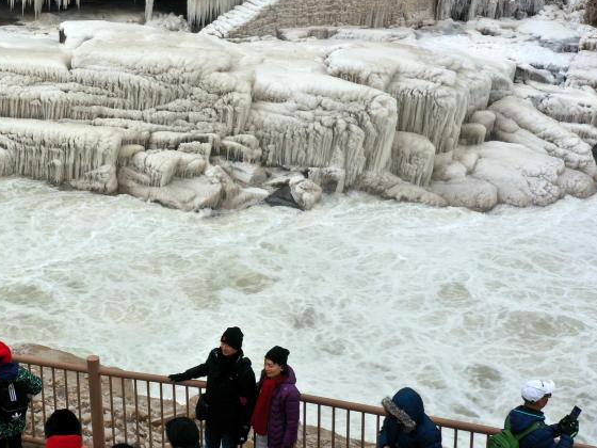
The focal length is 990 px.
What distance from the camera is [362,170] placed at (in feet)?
56.2

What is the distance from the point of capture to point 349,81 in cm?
1758

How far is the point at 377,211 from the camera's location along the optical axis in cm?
1657

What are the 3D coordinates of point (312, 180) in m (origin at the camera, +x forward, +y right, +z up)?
(16.80, 0.24, 0.73)

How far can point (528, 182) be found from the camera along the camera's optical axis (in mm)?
17481

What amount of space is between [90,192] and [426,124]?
6.11m

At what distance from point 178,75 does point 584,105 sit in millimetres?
8262

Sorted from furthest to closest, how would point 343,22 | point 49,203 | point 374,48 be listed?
point 343,22 → point 374,48 → point 49,203

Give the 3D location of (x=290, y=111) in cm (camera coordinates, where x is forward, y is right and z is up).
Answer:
(1687, -14, 191)

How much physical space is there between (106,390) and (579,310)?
6.94 meters

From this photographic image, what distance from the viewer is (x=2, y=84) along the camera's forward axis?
16.6m

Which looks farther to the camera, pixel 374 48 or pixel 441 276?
pixel 374 48

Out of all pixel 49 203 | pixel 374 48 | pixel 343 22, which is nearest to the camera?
pixel 49 203

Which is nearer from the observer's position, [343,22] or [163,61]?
[163,61]

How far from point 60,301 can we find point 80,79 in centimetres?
513

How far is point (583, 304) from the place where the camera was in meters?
14.0

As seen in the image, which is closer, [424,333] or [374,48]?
[424,333]

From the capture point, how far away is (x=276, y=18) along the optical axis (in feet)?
70.9

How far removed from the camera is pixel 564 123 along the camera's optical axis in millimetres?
19815

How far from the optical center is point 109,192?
16159 mm

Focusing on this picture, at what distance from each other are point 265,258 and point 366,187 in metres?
3.21

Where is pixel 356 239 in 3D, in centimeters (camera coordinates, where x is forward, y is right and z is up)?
(1545, 89, -24)

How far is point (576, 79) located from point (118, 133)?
10.0 m
